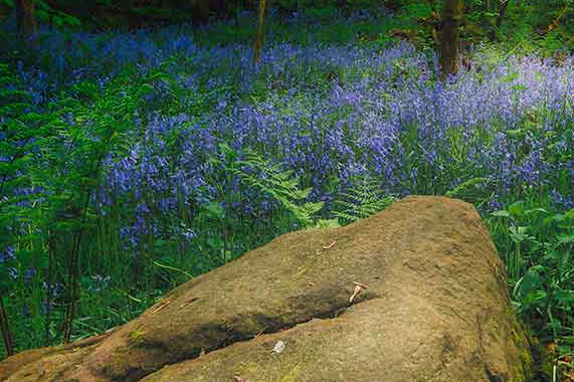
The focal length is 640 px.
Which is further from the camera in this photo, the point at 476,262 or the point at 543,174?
the point at 543,174

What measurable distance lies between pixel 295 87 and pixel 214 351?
19.4 ft

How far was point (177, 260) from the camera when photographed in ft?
13.4

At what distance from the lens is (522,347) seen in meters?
2.64

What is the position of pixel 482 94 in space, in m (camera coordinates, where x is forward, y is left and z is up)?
(6.14, -1.94, 0.95)

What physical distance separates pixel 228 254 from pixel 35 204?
107cm

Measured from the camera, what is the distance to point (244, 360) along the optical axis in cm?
223

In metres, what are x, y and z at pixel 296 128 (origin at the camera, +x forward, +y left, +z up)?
(5.84, -0.12, 0.55)

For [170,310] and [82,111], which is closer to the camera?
[170,310]

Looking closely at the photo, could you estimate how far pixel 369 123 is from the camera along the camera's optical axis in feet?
17.9

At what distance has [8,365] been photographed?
9.03 feet

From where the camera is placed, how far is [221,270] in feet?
9.50

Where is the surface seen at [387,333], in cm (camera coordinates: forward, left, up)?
(209, -34, -48)

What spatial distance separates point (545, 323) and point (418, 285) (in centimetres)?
108

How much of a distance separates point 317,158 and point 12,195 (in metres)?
2.27

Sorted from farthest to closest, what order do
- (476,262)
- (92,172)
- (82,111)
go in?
(82,111)
(92,172)
(476,262)

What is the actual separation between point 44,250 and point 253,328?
1.68 metres

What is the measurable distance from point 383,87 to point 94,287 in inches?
172

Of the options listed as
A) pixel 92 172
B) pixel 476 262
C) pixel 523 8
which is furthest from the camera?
pixel 523 8

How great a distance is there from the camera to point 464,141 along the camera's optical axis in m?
5.22

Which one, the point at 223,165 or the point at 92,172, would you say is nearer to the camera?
the point at 92,172

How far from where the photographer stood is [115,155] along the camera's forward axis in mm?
4734

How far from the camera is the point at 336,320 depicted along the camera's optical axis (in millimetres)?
2260
